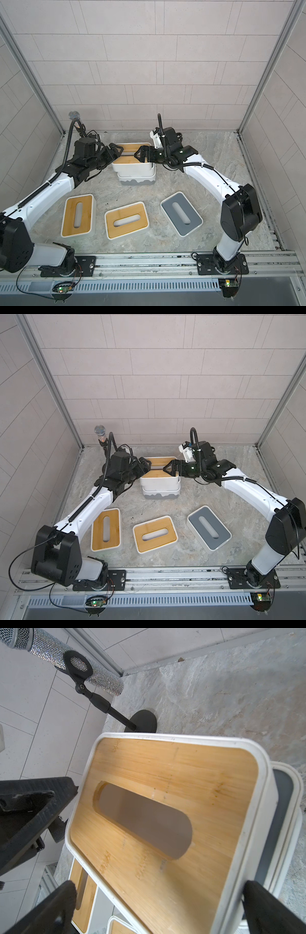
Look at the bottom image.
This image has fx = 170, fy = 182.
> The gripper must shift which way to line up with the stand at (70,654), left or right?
left
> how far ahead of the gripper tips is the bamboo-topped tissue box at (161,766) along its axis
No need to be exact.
6 cm
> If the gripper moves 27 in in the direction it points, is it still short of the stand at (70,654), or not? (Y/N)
N
